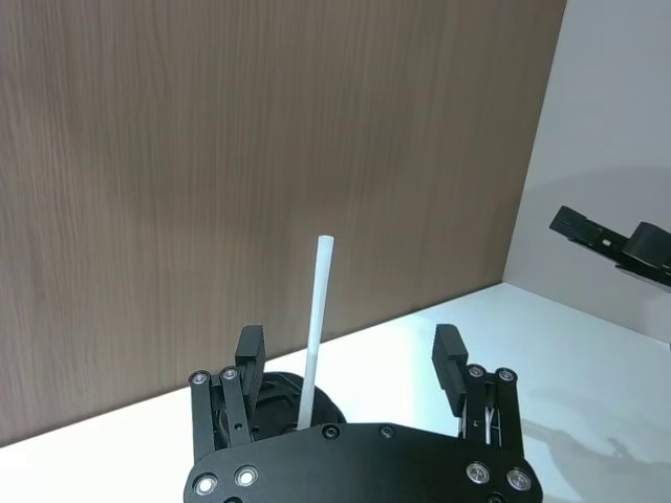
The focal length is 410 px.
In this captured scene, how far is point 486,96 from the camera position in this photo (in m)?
0.608

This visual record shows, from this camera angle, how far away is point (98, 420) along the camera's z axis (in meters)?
0.369

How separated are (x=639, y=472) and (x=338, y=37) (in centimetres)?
51.7

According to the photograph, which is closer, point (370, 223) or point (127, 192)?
point (127, 192)

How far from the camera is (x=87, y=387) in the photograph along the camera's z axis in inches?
14.39

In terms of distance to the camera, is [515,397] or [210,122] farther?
[210,122]

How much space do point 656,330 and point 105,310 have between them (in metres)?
0.800

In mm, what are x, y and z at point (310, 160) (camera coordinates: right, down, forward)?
(-26, -101, 446)

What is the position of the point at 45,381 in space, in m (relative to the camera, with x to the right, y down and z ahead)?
(-0.242, 0.107, 0.341)

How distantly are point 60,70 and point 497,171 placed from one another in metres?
0.618

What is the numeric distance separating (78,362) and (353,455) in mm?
324

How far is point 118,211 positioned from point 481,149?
52.4 centimetres

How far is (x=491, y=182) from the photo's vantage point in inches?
27.23

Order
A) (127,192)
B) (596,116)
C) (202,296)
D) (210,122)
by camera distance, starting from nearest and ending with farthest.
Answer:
(127,192)
(210,122)
(202,296)
(596,116)

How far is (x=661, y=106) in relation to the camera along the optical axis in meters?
0.609

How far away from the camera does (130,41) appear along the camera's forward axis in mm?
304

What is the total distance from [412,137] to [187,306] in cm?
34.5

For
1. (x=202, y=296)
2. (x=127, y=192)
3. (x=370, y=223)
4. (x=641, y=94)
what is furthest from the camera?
(x=641, y=94)

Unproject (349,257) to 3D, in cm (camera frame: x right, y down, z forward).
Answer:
(1.9, 0.4, 53.3)

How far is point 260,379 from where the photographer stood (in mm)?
167

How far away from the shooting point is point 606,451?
1.355 feet

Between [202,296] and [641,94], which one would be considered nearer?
[202,296]

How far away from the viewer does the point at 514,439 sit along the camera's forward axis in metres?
0.137
